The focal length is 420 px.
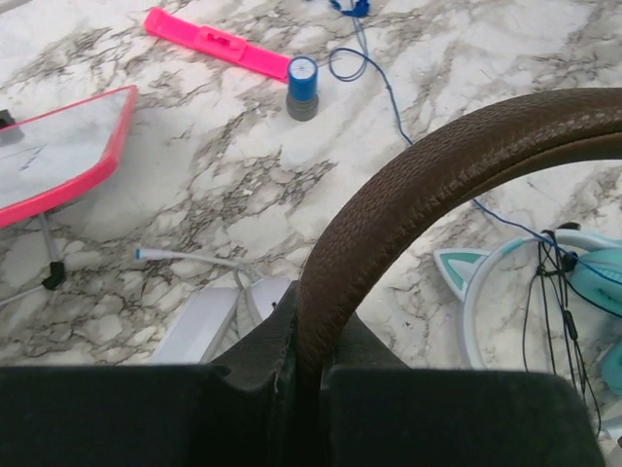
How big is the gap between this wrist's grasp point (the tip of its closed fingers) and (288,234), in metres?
0.255

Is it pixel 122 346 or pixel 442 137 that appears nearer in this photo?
pixel 442 137

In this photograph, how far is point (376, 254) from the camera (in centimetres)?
8.0

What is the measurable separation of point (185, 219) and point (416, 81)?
0.278 metres

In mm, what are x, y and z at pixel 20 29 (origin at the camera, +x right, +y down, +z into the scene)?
(-299, -210, 454)

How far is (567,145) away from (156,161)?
40.0 cm

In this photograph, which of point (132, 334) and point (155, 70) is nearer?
point (132, 334)

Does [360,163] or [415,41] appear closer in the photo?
[360,163]

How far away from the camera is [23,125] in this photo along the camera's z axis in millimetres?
393

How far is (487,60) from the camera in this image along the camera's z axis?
1.484 ft

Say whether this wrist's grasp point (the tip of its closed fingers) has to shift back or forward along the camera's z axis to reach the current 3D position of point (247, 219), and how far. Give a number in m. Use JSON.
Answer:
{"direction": "forward", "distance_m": 0.257}

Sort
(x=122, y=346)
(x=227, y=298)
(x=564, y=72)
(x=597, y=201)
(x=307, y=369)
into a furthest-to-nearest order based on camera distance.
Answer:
(x=564, y=72), (x=597, y=201), (x=122, y=346), (x=227, y=298), (x=307, y=369)

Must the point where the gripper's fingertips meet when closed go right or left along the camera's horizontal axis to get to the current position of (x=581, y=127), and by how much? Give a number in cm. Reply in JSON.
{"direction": "right", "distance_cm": 4.6}

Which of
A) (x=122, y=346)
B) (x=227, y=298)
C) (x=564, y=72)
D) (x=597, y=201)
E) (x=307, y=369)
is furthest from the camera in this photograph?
(x=564, y=72)

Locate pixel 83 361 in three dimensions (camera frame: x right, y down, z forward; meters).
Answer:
(-0.196, 0.111, 0.374)

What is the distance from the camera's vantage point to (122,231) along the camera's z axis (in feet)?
1.319

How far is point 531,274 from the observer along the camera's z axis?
1.295 feet

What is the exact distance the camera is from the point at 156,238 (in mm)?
401

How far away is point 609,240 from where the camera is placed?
1.150 feet

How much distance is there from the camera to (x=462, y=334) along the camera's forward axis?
0.361 metres

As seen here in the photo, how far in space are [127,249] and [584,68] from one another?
0.521 m

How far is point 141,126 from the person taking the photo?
428 millimetres

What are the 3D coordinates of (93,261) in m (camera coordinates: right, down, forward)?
(-0.197, 0.025, 0.395)

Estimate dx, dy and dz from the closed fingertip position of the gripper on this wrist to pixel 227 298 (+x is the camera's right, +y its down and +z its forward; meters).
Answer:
(-0.063, 0.027, 0.161)

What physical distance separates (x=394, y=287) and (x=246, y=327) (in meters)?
0.159

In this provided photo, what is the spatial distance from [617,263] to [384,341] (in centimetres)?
21.0

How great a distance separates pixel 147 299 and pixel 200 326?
0.121m
